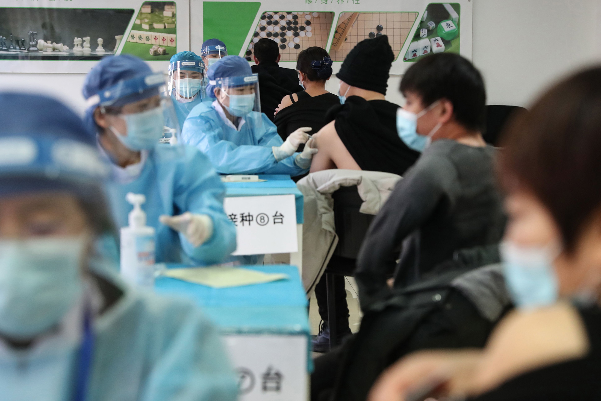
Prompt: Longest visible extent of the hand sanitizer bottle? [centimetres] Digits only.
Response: 23

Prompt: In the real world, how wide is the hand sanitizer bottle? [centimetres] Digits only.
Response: 8

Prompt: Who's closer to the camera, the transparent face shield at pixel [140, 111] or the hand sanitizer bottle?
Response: hand sanitizer bottle

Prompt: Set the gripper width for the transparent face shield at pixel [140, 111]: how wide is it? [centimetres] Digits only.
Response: 25

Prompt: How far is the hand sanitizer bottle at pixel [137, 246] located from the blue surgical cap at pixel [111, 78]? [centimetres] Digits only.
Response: 58

